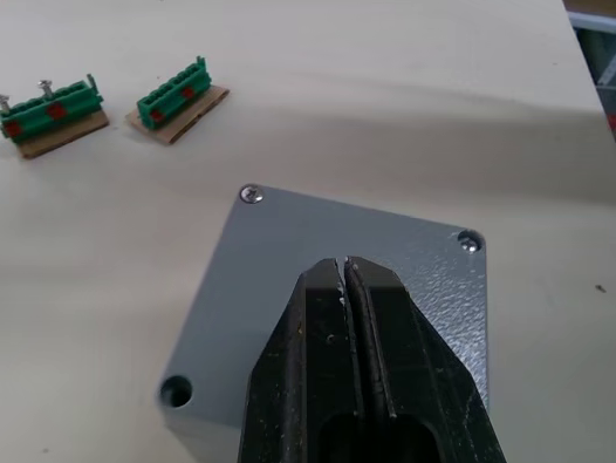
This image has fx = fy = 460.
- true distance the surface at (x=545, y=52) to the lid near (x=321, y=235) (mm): 275
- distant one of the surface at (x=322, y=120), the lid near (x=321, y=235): surface at (x=322, y=120)
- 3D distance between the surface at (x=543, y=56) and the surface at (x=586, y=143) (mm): 87
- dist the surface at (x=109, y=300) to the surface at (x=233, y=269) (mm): 80
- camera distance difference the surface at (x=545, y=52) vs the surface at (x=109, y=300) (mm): 141
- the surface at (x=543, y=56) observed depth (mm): 317
